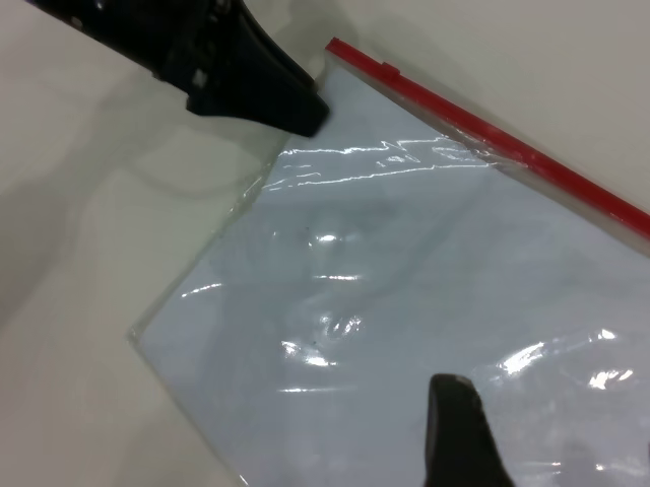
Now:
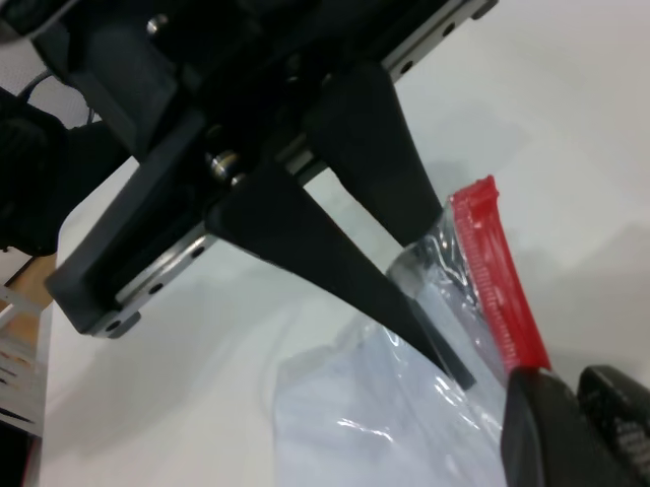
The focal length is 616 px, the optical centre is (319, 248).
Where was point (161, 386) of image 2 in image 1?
[34, 313]
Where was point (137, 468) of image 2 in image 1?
[34, 385]
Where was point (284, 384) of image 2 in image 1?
[161, 271]
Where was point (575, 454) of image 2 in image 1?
on the gripper
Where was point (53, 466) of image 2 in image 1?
out of view
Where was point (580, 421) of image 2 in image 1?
on the gripper
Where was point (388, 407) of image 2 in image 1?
[256, 257]
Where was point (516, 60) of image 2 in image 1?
out of view
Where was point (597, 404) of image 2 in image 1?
on the gripper
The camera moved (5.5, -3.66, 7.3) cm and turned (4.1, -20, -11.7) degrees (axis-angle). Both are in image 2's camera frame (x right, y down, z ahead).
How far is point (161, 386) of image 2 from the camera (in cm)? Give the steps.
In image 1: (34, 313)
Lens distortion: small
Without the rotation = (34, 313) rotated by (-4.1, 20, 11.7) degrees = (254, 316)
Disparity in x = 254 - 161 = 93 px
Pixels from centre = 254 - 319 = -65 px
Depth = (focal length · move right - pixels from centre · move ahead) / disparity = (616 · 5.5 - (-65) · 7.3) / 93 = (3388 - (-474.5)) / 93 = 3862.5 / 93 = 41.5 cm
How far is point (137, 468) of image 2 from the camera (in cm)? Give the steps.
In image 1: (34, 385)
Lens distortion: small
Without the rotation = (34, 385) rotated by (-4.1, 20, 11.7) degrees = (240, 381)
Disparity in x = 240 - 137 = 103 px
Pixels from centre = 240 - 319 = -79 px
Depth = (focal length · move right - pixels from centre · move ahead) / disparity = (616 · 5.5 - (-79) · 7.3) / 103 = (3388 - (-576.7)) / 103 = 3964.7 / 103 = 38.5 cm
